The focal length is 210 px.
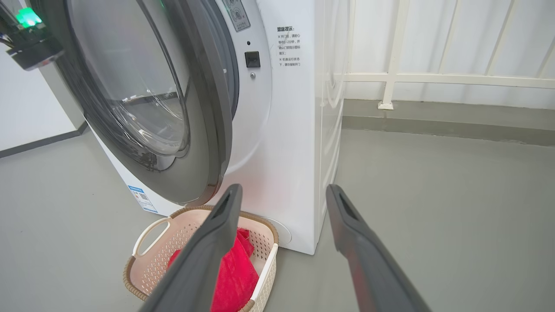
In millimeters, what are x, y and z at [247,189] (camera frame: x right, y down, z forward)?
(-64, 36, 488)

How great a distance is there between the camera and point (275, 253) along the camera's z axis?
0.427 m

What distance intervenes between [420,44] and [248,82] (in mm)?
1189

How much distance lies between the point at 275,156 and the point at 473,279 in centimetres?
56.1

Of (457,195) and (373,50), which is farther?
(373,50)

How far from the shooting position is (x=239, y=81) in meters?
0.364

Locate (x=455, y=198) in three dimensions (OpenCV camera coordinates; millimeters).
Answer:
(611, 84, 701)

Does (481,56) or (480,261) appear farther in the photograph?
(481,56)

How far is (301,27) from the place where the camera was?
0.880ft

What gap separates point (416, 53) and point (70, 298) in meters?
1.715

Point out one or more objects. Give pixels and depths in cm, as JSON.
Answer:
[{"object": "basket", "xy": [152, 256], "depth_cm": 50.5}, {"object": "white railing", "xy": [433, 77], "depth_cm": 104.6}, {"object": "white washing machine", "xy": [295, 130], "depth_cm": 35.6}]

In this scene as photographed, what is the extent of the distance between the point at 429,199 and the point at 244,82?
2.364 feet

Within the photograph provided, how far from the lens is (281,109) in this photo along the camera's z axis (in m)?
0.343

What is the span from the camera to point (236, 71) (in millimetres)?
354

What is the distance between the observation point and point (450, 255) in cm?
54.3

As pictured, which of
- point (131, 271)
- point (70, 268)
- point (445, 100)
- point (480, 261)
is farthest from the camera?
point (445, 100)

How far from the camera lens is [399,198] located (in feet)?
2.397

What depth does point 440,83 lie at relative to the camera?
1142 millimetres
